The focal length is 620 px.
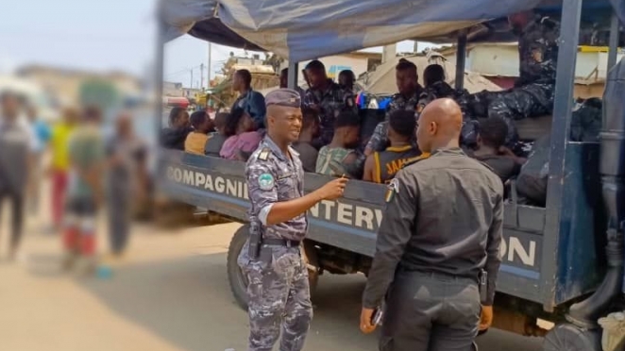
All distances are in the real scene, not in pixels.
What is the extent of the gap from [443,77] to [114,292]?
494 centimetres

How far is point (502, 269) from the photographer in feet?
10.0

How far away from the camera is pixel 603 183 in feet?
9.38

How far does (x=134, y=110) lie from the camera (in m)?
0.60

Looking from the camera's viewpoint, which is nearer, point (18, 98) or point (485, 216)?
point (18, 98)

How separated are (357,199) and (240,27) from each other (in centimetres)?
155

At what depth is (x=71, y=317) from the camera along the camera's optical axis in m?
0.69

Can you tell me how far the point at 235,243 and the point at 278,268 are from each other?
7.08 feet

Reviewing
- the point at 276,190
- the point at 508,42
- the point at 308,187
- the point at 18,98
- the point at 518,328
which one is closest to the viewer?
the point at 18,98

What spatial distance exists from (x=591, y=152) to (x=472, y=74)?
536 centimetres

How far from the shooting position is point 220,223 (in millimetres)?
5331

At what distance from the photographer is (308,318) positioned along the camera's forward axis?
127 inches

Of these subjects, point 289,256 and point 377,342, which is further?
point 377,342

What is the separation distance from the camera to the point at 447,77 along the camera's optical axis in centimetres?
745

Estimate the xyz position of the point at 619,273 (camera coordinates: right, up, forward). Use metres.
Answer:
(1.40, -0.44, 2.83)

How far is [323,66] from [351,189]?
7.56ft

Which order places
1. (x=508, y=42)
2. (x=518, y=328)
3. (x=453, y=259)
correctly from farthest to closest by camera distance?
(x=508, y=42) > (x=518, y=328) > (x=453, y=259)

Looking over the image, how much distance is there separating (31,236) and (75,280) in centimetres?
8

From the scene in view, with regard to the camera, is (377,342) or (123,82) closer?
(123,82)

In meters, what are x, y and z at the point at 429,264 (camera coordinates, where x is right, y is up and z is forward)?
(0.46, -0.35, 2.45)

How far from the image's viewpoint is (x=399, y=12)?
344 cm

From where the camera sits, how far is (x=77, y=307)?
0.68 metres

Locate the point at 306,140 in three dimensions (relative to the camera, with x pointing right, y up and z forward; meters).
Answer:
(-0.05, 0.27, 4.69)
